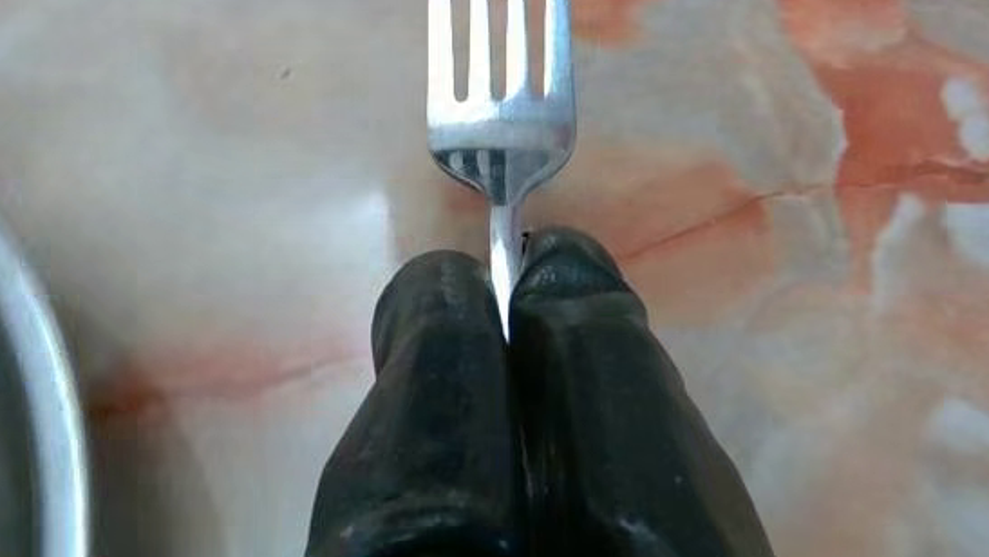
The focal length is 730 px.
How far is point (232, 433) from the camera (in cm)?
12.4
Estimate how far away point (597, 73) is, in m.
0.165
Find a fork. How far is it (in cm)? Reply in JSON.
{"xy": [503, 123], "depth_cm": 12.0}
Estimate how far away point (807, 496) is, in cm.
12.3
